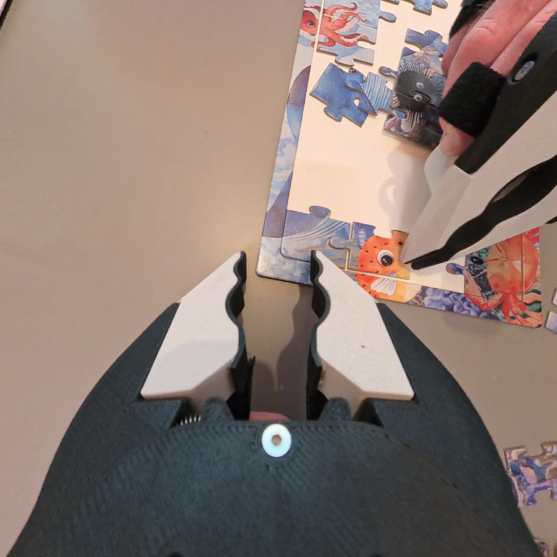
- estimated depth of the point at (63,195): 144 millimeters
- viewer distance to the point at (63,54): 156 millimeters
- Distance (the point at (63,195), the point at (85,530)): 173 millimeters
